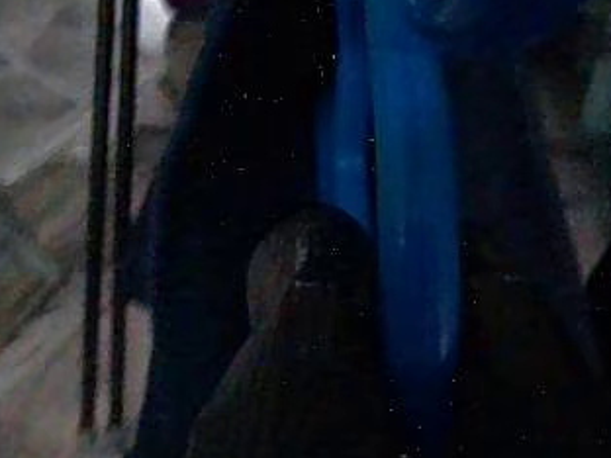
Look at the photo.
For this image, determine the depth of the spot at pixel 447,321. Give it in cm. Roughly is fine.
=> 7 centimeters
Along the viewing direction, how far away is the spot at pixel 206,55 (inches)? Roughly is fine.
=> 5 inches
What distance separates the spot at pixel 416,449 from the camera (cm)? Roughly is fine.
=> 7 centimeters
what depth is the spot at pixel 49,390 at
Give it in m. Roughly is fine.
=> 1.02 meters
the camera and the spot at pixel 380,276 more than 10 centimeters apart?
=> no
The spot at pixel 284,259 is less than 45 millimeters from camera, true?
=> no
